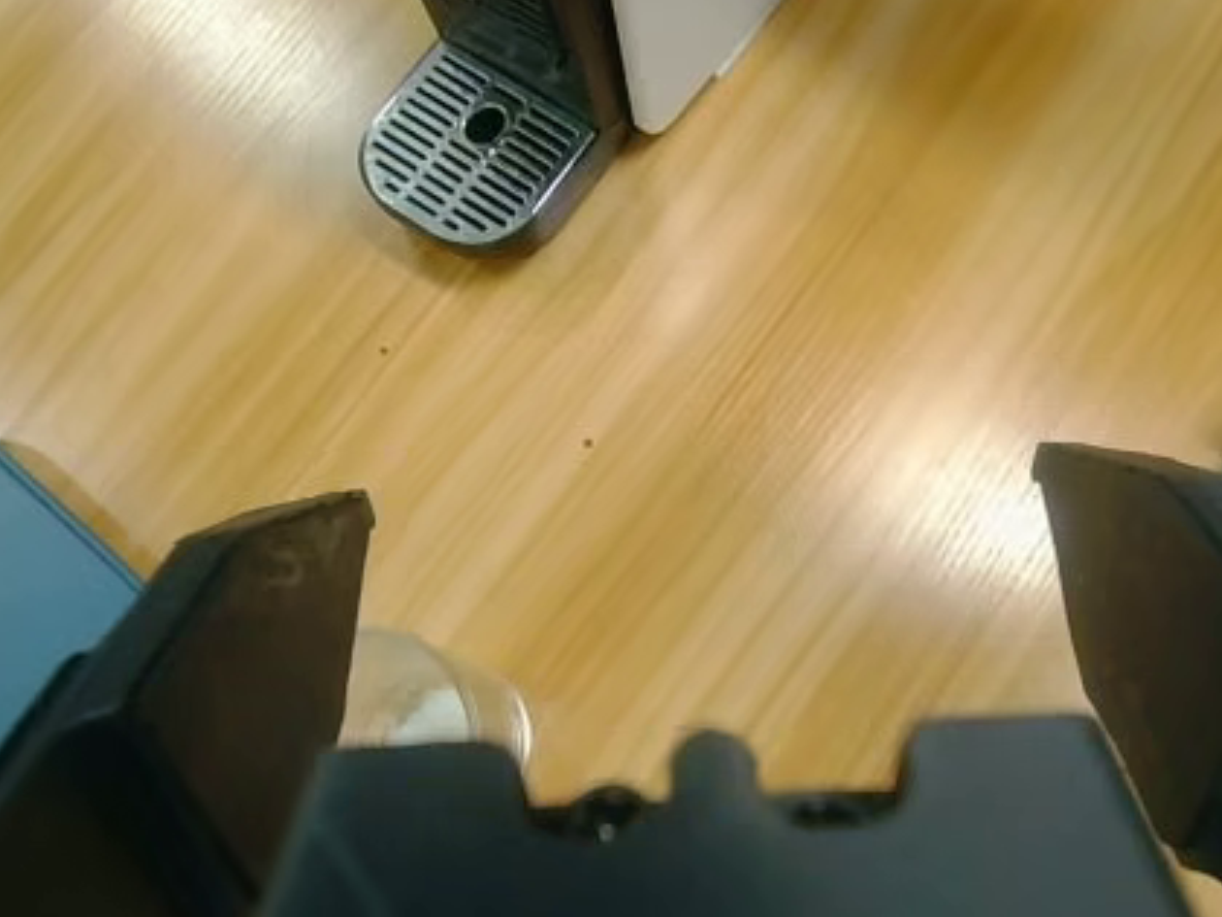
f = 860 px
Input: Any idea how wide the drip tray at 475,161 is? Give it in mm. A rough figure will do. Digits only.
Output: 88
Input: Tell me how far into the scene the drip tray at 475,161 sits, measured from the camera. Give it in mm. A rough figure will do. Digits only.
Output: 351
